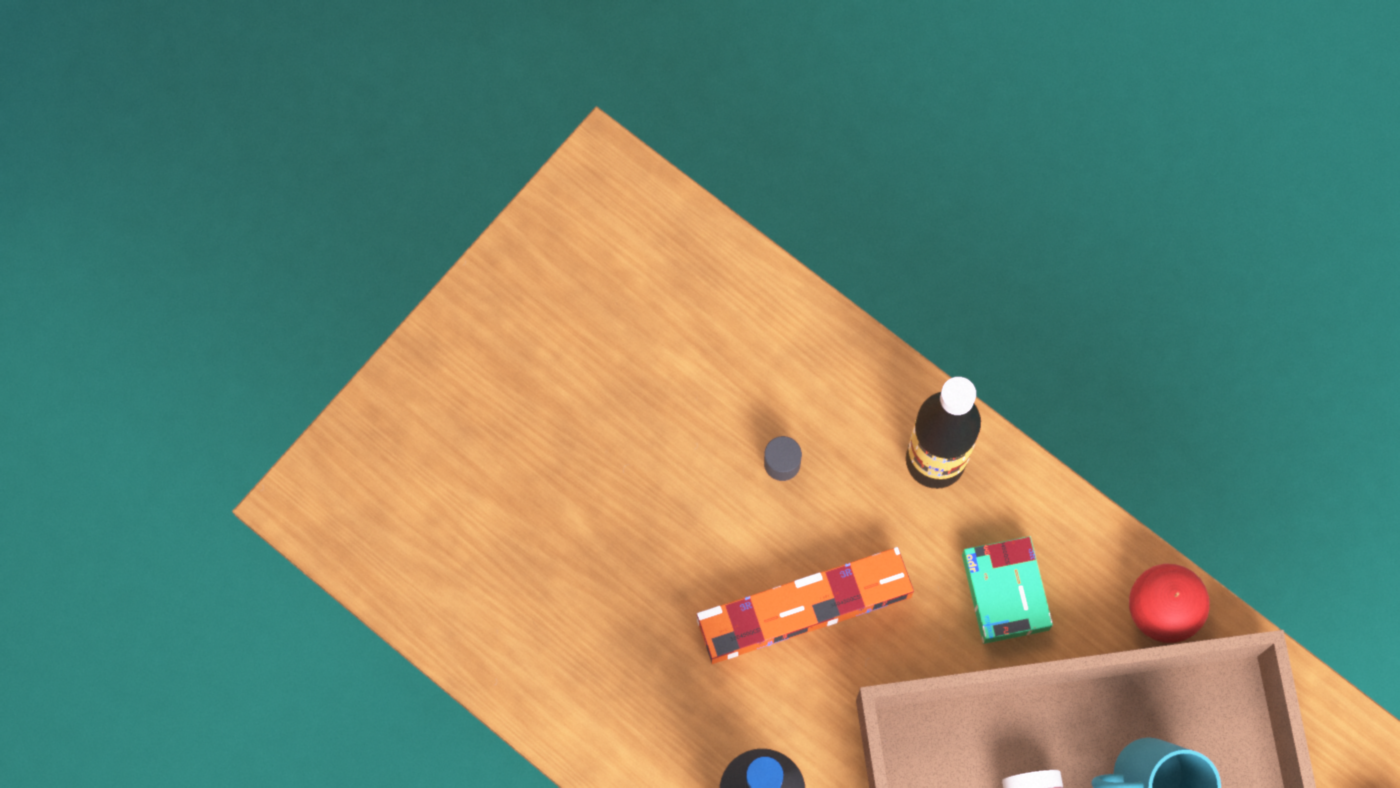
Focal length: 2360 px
**What is the distance between the camera and the box at pixel (1006, 590), in feet?**
7.4 ft

**From the camera, how far is the bottle at pixel (944, 435), in feet?**
7.1 ft

**Need depth of pixel (1230, 735) from the camera. In feet, please.**
7.4 ft

